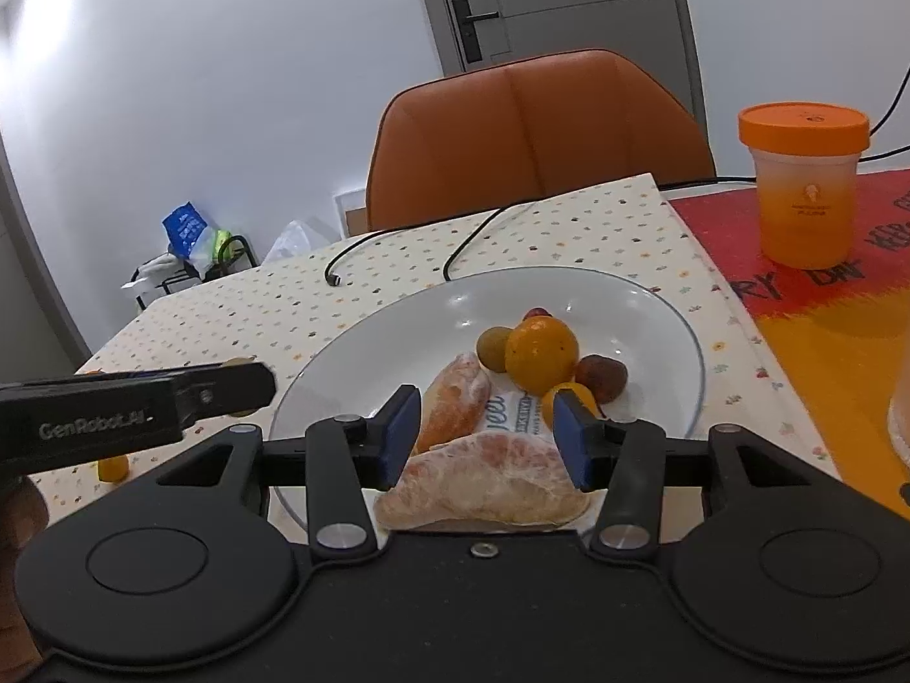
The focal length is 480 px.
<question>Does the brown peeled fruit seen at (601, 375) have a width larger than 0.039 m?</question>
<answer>Nope.</answer>
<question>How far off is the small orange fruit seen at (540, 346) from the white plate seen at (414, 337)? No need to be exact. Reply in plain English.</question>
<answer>Measured point to point, the white plate seen at (414, 337) and the small orange fruit seen at (540, 346) are 0.09 m apart.</answer>
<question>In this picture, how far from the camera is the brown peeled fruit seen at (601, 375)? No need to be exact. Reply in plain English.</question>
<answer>The brown peeled fruit seen at (601, 375) has a depth from the camera of 0.22 m.</answer>
